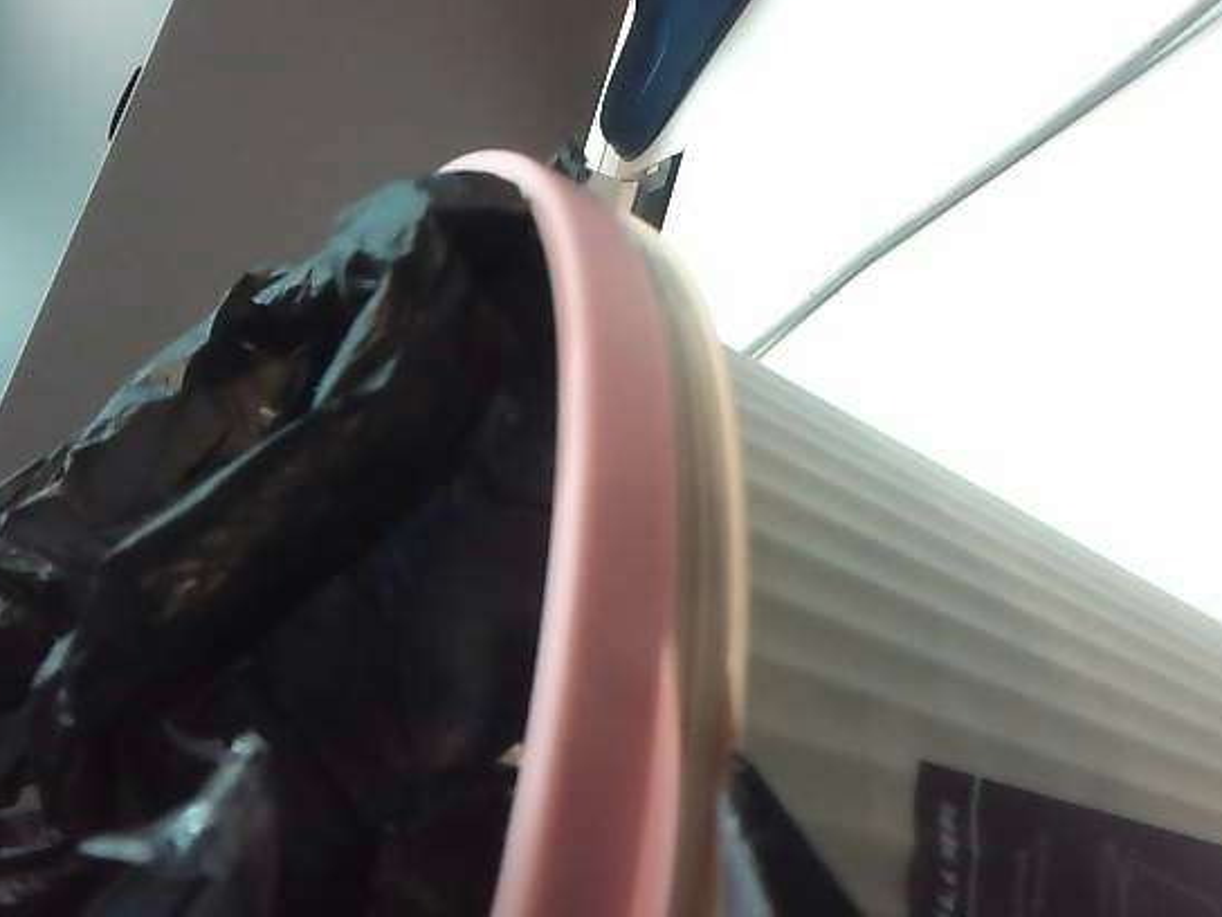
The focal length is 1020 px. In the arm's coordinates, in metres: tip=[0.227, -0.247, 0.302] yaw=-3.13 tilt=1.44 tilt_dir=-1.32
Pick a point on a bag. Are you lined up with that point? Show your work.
Bag: at (261, 491)
Going straight down, the gripper lands at: (684, 839)
Offset right in the image ≈ -0.021 m
Offset up in the image ≈ 0.038 m
Image right, in the arm's axes = (cos(yaw), sin(yaw)) = (cos(-3.13), sin(-3.13)) = (-1.000, -0.012)
Image up, in the arm's axes = (-sin(yaw), cos(yaw)) = (0.012, -1.000)
Move = offset right × image right + offset up × image up = -0.021 × (-1.000, -0.012) + 0.038 × (0.012, -1.000) = (0.021, -0.038) m
Target = tip + move = (0.227, -0.247) + (0.021, -0.038) = (0.248, -0.285) m
Length of the move = √(0.021² + (-0.038)²) = 0.043 m
Lined up (within 0.02 m)? 0.043 ≥ 0.02, so no
